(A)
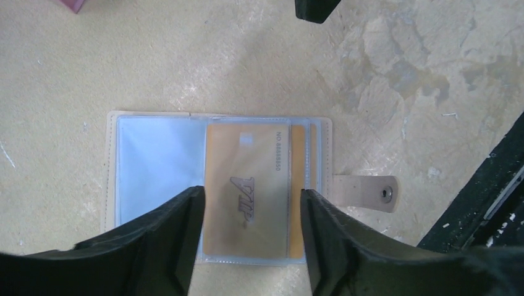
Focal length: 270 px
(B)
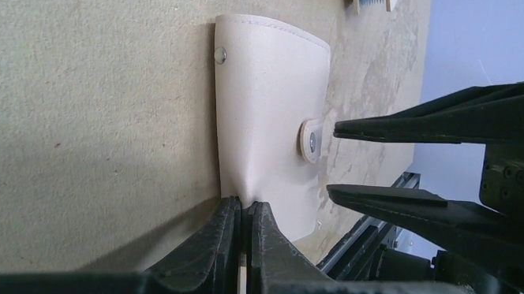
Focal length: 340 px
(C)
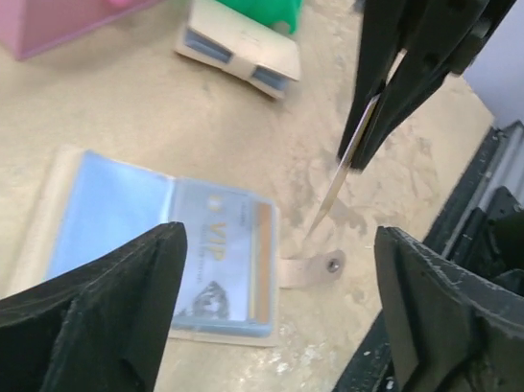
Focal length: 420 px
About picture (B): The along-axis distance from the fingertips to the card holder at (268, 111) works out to 29 mm.
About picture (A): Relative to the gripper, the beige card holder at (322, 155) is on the right.
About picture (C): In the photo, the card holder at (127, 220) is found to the left of the gripper.
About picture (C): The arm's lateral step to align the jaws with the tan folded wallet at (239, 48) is 43 mm to the left.
